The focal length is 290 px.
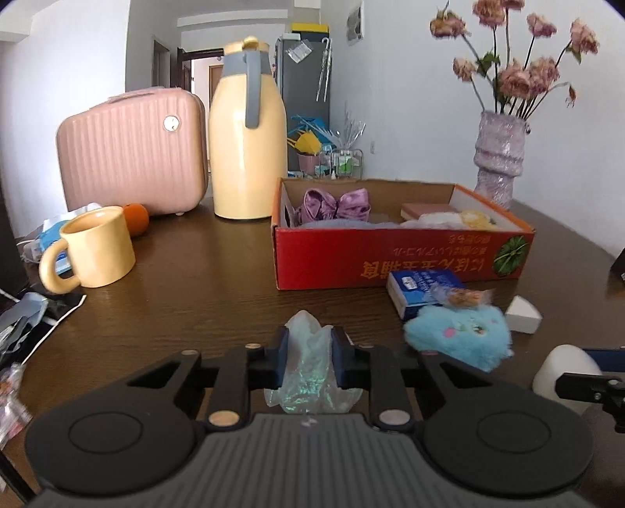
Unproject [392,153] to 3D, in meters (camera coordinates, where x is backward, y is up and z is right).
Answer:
(-1.585, 0.635, 0.478)

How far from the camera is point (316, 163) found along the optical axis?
7.681 ft

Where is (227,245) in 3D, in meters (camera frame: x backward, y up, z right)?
(-0.393, 0.024, -0.115)

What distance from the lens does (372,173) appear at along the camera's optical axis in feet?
6.23

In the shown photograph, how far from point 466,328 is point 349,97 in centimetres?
241.2

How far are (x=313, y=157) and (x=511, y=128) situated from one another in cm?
204.7

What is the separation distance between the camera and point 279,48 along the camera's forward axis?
7.657 feet

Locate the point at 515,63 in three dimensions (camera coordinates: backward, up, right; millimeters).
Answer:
(-346, 373, 384)

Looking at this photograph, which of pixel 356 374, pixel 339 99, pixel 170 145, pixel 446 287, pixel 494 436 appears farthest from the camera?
pixel 339 99

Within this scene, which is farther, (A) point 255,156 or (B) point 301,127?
(B) point 301,127

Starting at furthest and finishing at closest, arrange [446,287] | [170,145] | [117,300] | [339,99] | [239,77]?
1. [339,99]
2. [170,145]
3. [239,77]
4. [117,300]
5. [446,287]

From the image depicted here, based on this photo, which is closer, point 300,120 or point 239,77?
point 239,77

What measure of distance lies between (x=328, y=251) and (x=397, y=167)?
145.6cm

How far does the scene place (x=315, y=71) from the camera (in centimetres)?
249.9

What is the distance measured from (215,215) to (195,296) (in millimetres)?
244

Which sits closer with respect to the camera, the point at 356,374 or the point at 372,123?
the point at 356,374

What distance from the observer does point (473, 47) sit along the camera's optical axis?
0.73 meters

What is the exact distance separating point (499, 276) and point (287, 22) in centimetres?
463.7

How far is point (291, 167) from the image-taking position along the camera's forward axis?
9.686ft

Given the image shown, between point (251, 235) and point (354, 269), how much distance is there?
0.625ft

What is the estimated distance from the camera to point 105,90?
1.76m

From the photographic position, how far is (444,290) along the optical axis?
0.24 meters

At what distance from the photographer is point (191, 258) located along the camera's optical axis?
35.8cm
